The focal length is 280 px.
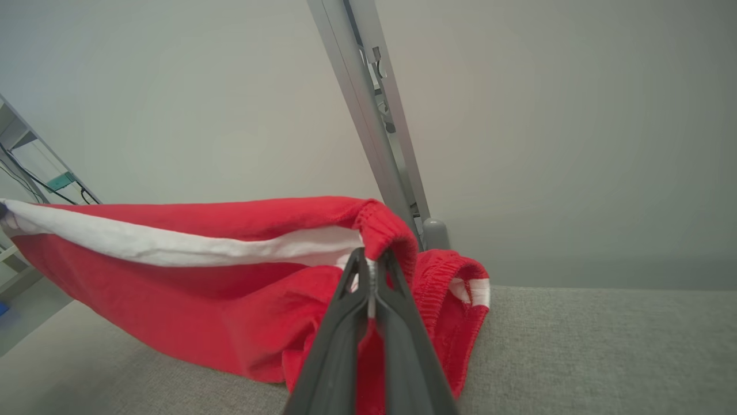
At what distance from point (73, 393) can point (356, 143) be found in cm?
43.5

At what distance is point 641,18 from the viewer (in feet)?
0.78

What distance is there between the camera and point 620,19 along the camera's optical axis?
0.24 metres

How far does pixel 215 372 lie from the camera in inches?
8.51

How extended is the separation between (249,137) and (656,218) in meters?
0.62

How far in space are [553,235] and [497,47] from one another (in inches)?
10.24

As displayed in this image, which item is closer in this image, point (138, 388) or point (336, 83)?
point (138, 388)

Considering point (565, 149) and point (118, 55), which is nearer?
point (565, 149)

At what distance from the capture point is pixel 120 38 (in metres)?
0.49

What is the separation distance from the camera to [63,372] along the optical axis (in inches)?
12.16

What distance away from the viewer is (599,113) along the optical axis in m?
0.29

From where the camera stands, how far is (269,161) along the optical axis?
53.5 centimetres

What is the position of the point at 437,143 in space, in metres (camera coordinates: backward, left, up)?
(-0.393, -0.096, 0.118)

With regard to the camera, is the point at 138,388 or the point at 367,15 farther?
the point at 367,15

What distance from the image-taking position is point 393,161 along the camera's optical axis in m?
0.43

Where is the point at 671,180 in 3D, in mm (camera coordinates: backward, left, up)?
(-300, -335, 54)

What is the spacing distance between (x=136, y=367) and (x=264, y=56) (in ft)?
1.37

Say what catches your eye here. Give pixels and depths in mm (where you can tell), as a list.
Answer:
- gathered elastic waistband (391, 228)
- grey metal post (374, 127): 407 mm
